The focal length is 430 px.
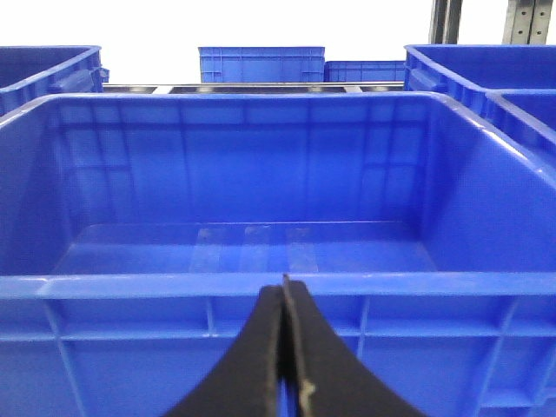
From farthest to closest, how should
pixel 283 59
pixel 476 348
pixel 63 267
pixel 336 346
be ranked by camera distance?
pixel 283 59 > pixel 63 267 > pixel 476 348 > pixel 336 346

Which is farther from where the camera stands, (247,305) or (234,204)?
(234,204)

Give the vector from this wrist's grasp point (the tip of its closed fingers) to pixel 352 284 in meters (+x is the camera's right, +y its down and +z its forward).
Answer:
(0.030, 0.005, 0.067)

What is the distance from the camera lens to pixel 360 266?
18.22 inches

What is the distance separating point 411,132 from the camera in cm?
47.8

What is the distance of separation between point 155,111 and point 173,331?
1.034ft

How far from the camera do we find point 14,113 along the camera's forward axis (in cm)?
40.1

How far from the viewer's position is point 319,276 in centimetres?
18.7

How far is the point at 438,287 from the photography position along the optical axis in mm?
182

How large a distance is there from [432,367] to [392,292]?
60 millimetres

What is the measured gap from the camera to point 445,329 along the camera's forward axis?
19.5 cm

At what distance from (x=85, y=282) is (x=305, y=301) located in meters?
0.123

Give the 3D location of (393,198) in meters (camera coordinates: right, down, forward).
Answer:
(0.143, 0.000, 0.516)

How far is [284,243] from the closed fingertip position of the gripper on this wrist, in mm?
379

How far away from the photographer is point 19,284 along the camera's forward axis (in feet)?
0.605

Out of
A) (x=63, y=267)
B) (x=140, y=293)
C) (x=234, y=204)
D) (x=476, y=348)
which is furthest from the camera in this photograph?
(x=234, y=204)

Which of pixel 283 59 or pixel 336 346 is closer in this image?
pixel 336 346

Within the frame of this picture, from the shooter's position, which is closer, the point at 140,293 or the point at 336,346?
the point at 336,346

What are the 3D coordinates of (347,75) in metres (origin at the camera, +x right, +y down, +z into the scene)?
(0.304, -0.523, 1.818)

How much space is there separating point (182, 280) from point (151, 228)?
13.74 inches

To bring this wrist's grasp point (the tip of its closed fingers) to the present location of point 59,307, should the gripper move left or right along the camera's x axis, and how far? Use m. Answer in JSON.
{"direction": "left", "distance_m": 0.097}

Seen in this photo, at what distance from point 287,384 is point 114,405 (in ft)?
0.538

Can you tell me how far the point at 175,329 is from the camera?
19.5 cm

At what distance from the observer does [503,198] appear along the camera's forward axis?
32.6cm

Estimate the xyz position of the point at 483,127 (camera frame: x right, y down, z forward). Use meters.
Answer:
(0.175, -0.060, 0.362)

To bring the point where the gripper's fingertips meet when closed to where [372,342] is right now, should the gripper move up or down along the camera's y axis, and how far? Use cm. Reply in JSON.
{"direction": "down", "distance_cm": 3.6}

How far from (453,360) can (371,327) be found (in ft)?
0.163
